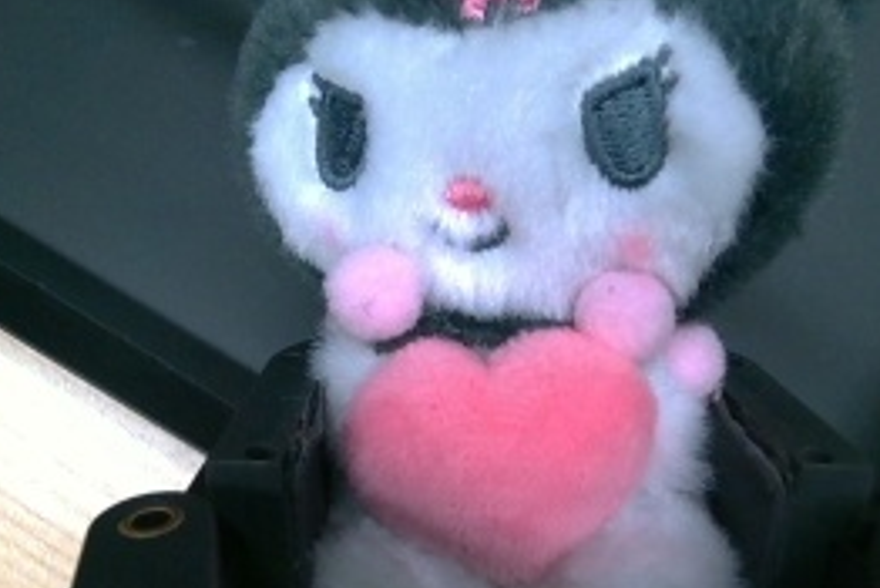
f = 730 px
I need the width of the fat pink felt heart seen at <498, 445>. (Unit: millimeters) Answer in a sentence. The breadth of the fat pink felt heart seen at <498, 445> is about 25 millimeters.
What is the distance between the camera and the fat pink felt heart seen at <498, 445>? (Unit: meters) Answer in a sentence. The distance from the camera to the fat pink felt heart seen at <498, 445> is 0.064 meters.
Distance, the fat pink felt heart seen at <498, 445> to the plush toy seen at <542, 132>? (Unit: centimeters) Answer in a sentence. The segment joining the fat pink felt heart seen at <498, 445> and the plush toy seen at <542, 132> has a length of 2.7 centimeters.
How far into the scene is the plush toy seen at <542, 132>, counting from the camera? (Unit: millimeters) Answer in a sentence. From the viewpoint of this photo, the plush toy seen at <542, 132> is 61 millimeters away.
